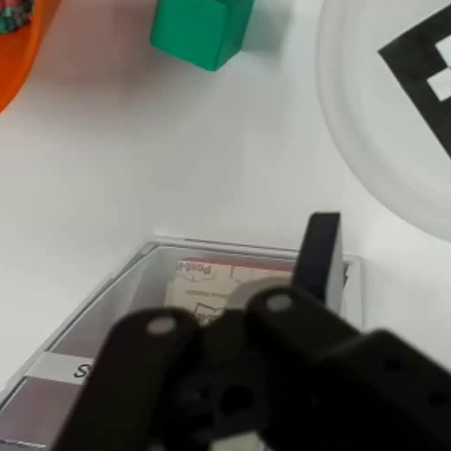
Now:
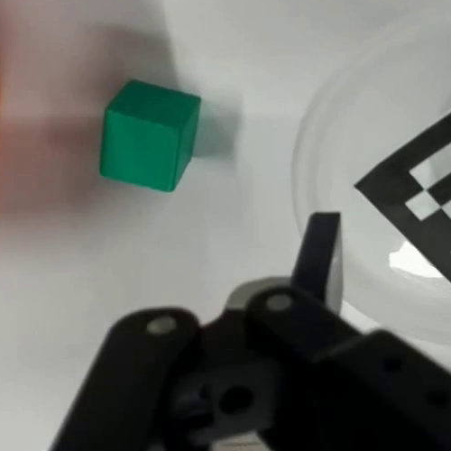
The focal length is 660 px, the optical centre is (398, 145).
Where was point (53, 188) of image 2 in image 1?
[109, 66]
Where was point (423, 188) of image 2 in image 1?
[447, 65]
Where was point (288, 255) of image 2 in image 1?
[317, 168]
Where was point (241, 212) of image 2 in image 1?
[278, 115]
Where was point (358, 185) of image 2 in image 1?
[382, 51]
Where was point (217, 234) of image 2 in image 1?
[253, 136]
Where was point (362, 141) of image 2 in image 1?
[393, 8]
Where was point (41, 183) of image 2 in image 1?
[98, 59]
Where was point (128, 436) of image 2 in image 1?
on the gripper
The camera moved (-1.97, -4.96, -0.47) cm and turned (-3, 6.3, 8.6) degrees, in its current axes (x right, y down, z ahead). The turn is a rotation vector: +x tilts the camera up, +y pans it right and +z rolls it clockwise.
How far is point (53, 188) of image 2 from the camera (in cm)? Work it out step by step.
Same point in image 1: (109, 66)
Lens distortion: small
Corrected for the turn = (109, 66) rotated by (3, -6.3, -8.6) degrees = (4, 78)
Disparity in y = 78 - 188 = -110 px
Pixels from centre = 78 - 145 = -67 px
Depth = (focal length * move down - pixels from centre * move ahead) / disparity = (660 * (-4.96) - (-67) * (-0.47)) / (-110) = (-3273.6 - 31.49) / (-110) = -3305.09 / (-110) = 30.0 cm
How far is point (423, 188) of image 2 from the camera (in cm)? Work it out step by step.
Same point in image 1: (447, 65)
Lens distortion: small
Corrected for the turn = (447, 65) rotated by (3, -6.3, -8.6) degrees = (359, 29)
Disparity in y = 29 - 188 = -159 px
Pixels from centre = 29 - 145 = -116 px
Depth = (focal length * move down - pixels from centre * move ahead) / disparity = (660 * (-4.96) - (-116) * (-0.47)) / (-159) = (-3273.6 - 54.52) / (-159) = -3328.12 / (-159) = 20.9 cm
